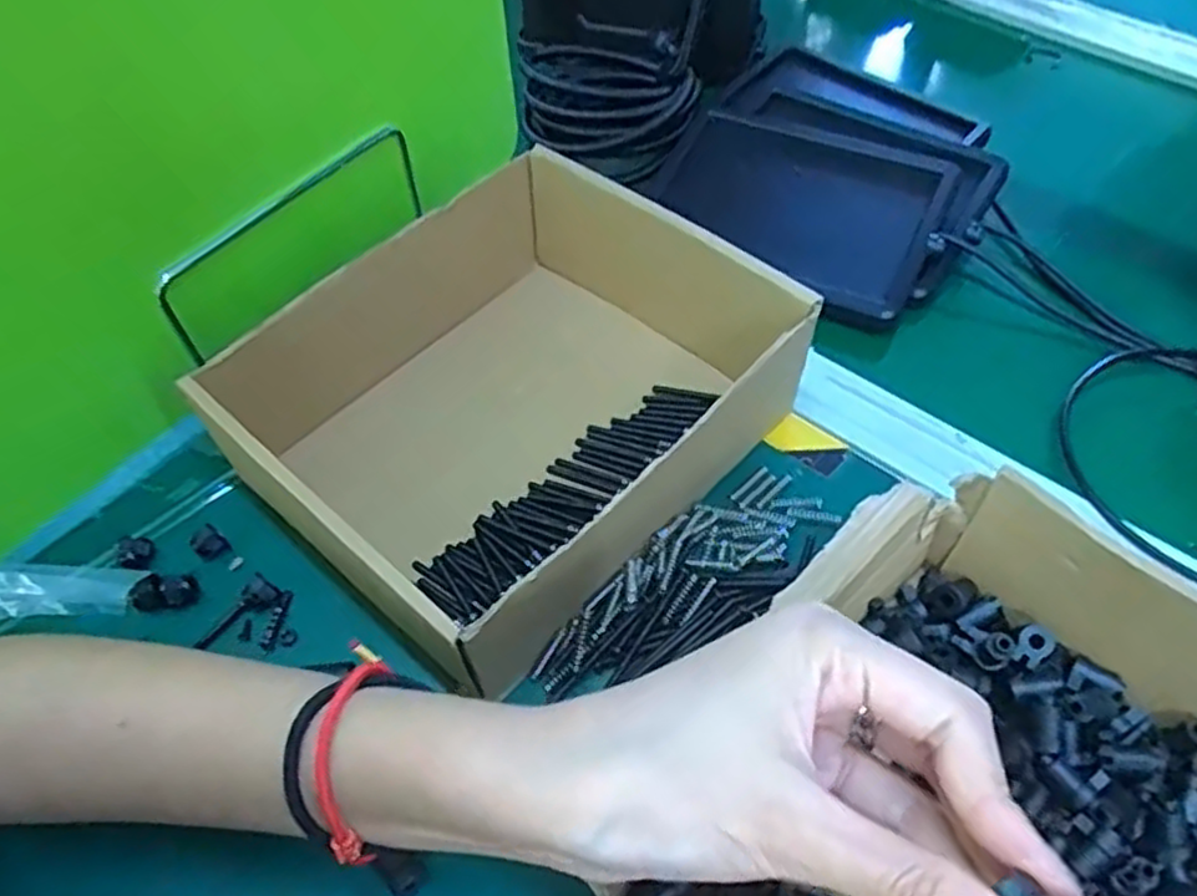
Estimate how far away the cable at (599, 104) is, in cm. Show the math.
Opposite edges: (521, 99), (701, 99)
Physical size ≈ 11.5 cm
Apparent size = 701 − 521 = 180 px
Focal length ≈ 830 px
Depth = focal length × physical size / apparent size = 830 × 11.5 / 180 = 53.0 cm
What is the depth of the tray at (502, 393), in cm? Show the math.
Opposite edges: (709, 232), (353, 588)
Physical size ≈ 22.6 cm
Apparent size = √((709 − 353)² + (588 − 232)²) = 503 px
Depth = focal length × physical size / apparent size = 830 × 22.6 / 503 = 37.3 cm
